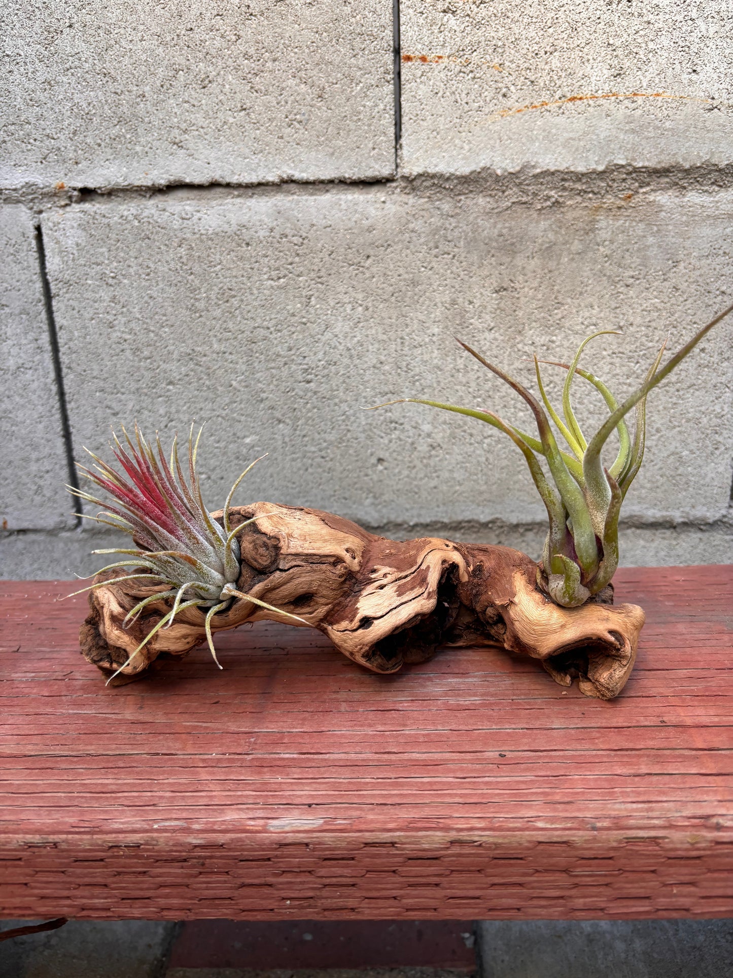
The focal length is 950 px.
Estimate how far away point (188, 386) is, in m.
0.611
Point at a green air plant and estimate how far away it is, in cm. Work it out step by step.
Position in the image: (169, 533)
Edges: (114, 435), (220, 668)
Apparent span = √((220 - 114)² + (668 - 435)²) = 256 px
True span ≈ 12.2 cm
Depth = focal length × true span / apparent span = 950 × 12.2 / 256 = 45.3 cm
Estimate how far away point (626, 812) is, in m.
0.398
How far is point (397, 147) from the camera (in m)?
0.569
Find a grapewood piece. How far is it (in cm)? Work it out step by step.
Position in the image: (378, 604)
Edges: (97, 589), (640, 620)
Apparent span = √((640 - 97)² + (620 - 589)²) = 544 px
True span ≈ 26.5 cm
Depth = focal length × true span / apparent span = 950 × 26.5 / 544 = 46.3 cm
